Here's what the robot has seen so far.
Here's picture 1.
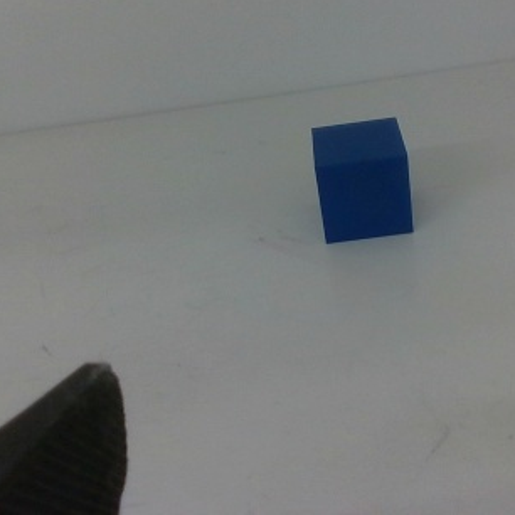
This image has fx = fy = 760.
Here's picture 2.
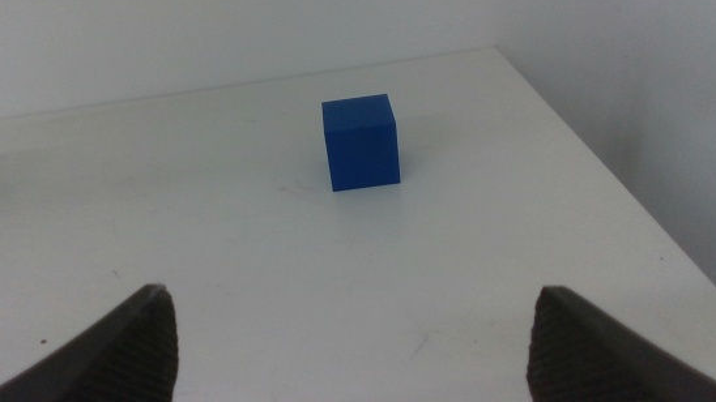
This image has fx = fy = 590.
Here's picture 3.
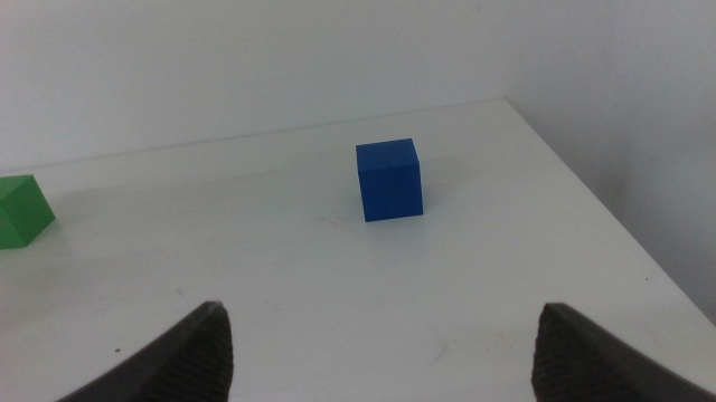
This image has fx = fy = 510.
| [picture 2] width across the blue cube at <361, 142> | 5.1 cm. |
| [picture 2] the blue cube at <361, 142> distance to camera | 41.3 cm. |
